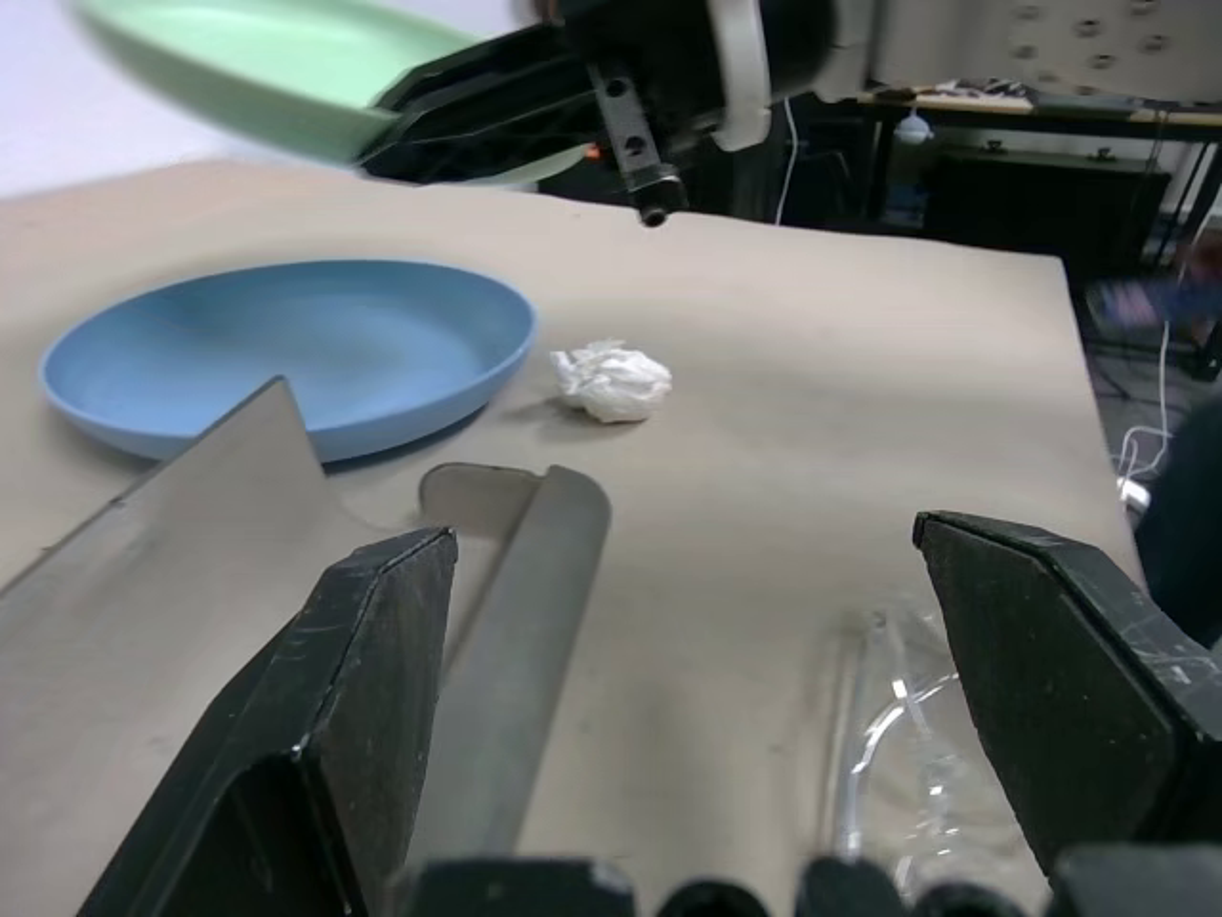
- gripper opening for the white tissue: 4.4 centimetres
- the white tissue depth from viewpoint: 30.0 centimetres
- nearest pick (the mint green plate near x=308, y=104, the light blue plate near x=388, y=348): The mint green plate
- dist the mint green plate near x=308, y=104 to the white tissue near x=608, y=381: 14.2 centimetres
